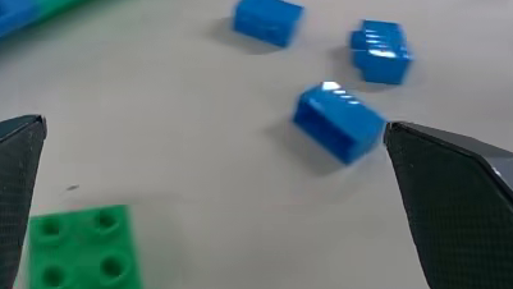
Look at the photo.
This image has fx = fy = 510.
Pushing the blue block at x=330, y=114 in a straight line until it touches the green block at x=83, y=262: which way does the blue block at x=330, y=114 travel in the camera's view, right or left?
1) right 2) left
2) left
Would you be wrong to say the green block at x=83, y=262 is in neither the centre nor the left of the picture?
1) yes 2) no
1) yes
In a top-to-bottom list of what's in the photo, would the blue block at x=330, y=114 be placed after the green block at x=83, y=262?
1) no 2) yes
1) no
